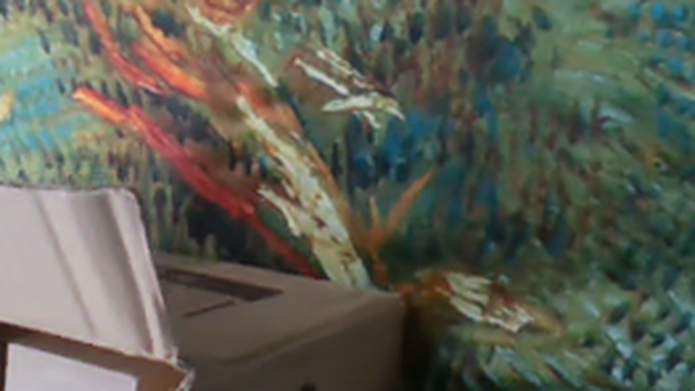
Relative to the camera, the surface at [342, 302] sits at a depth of 40.7 centimeters.
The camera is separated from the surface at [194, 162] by 47.0 centimeters.
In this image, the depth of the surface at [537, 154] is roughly 40.7 centimeters.
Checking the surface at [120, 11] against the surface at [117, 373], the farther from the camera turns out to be the surface at [120, 11].
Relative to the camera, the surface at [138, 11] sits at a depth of 47.9 centimeters.
